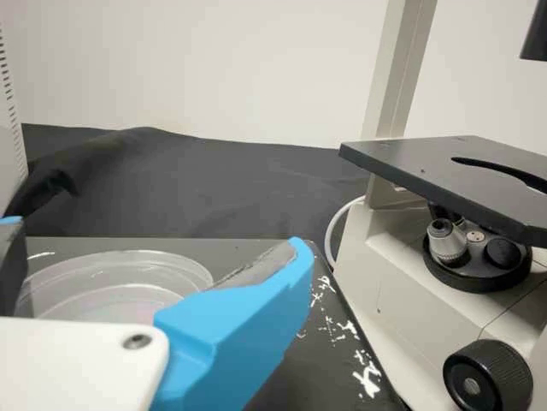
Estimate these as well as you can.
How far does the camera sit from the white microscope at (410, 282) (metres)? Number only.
0.304

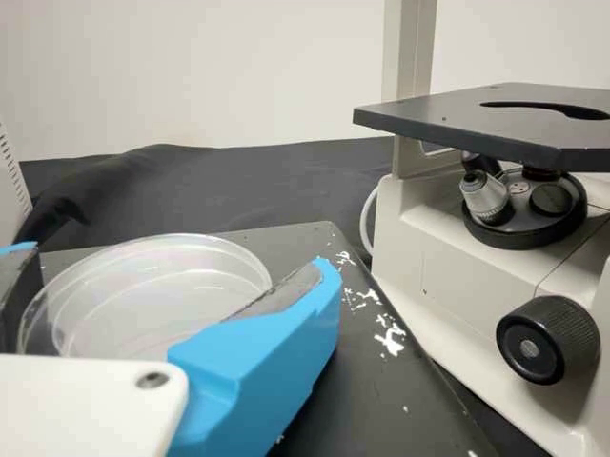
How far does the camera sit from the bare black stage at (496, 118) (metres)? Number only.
0.250

